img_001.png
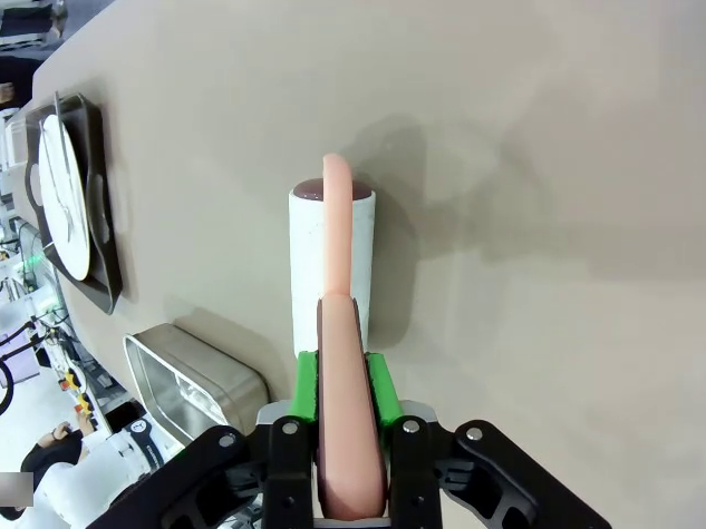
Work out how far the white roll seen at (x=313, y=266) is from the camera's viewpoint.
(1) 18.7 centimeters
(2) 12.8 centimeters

1

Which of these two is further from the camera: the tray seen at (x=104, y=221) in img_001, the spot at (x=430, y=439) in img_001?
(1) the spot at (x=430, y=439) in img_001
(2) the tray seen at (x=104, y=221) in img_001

2

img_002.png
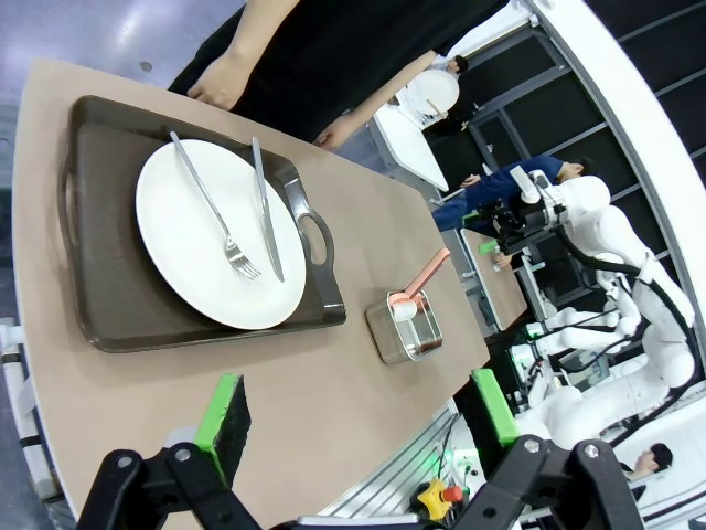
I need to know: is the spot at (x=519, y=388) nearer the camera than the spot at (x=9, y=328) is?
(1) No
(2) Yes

1

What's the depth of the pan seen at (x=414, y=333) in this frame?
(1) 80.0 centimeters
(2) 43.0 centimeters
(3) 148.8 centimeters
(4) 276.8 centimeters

1

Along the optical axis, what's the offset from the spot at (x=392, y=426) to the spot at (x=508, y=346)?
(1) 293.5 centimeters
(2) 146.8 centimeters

2

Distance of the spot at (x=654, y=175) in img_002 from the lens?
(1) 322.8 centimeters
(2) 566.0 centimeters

1

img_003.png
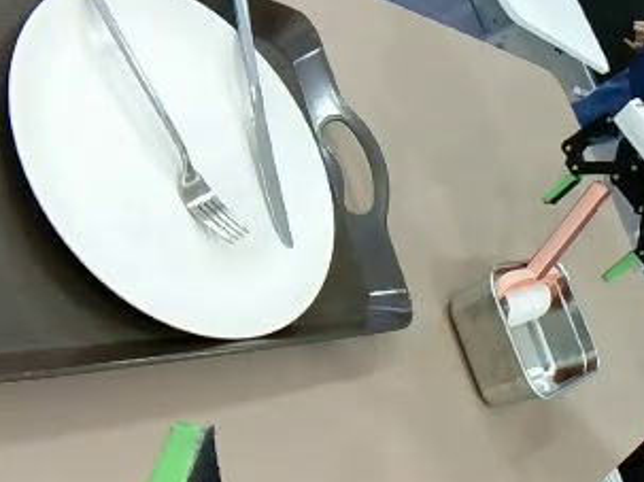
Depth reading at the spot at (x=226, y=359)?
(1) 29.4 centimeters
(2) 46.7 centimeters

2

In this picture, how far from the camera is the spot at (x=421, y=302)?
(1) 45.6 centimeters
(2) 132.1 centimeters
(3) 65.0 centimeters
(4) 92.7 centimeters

3

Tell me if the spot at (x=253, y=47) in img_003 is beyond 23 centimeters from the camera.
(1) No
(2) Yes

2

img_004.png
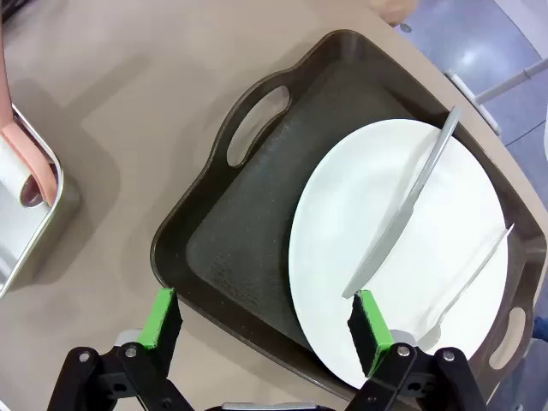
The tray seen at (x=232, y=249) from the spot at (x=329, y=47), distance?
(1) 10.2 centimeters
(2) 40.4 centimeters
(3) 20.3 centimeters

3

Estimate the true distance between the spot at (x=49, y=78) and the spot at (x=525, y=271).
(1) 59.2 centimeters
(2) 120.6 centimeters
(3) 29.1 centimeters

1

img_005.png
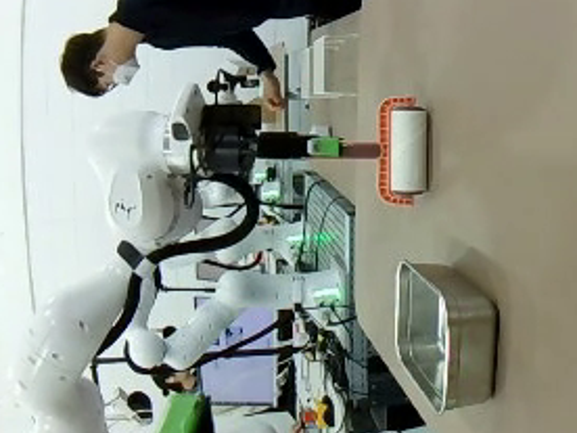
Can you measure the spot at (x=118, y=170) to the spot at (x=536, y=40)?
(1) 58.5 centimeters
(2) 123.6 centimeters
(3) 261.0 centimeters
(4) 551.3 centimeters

1

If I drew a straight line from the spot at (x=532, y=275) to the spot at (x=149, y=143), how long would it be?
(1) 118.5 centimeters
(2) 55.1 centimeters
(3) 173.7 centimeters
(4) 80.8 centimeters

2

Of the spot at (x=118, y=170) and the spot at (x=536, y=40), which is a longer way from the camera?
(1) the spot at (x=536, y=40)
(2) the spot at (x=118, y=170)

2

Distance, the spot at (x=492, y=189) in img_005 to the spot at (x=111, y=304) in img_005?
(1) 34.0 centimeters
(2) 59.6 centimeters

2

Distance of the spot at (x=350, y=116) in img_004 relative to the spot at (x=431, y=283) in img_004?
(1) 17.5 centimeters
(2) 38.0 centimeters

1

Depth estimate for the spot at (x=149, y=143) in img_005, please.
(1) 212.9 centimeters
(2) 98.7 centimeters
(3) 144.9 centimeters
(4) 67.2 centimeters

2

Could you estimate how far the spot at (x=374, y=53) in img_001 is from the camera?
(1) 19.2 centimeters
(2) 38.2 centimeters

1

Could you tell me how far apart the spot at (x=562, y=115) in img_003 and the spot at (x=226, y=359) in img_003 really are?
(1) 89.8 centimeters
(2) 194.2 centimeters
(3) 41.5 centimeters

1

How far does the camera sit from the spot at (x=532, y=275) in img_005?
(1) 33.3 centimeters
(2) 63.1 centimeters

2

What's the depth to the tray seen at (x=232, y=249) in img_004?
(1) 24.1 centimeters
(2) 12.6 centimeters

1

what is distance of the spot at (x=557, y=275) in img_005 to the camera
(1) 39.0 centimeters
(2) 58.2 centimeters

2

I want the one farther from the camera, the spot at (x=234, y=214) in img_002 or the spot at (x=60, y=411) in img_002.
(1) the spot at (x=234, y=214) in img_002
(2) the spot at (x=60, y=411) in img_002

1

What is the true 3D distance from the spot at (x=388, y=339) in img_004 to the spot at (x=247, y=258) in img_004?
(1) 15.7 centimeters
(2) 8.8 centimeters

1

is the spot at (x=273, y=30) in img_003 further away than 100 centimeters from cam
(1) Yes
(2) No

2

